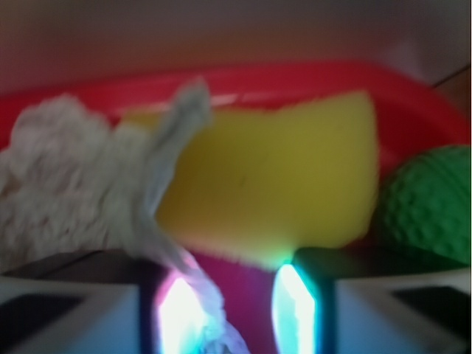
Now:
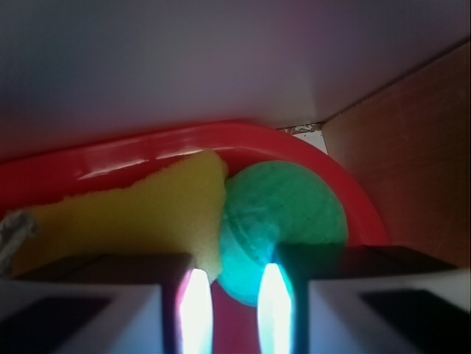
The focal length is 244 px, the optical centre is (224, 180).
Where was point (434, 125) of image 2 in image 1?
out of view
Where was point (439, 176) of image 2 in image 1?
out of view
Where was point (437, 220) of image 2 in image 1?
out of view
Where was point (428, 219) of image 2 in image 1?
out of view
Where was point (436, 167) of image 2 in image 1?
out of view
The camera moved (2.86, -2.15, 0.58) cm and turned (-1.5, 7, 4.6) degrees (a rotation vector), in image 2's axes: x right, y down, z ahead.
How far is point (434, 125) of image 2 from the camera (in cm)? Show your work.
Same point in image 1: out of view, so can't triangulate
Depth ≈ 6.2 cm
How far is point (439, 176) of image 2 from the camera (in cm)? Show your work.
Same point in image 1: out of view, so can't triangulate
Depth ≈ 6.3 cm
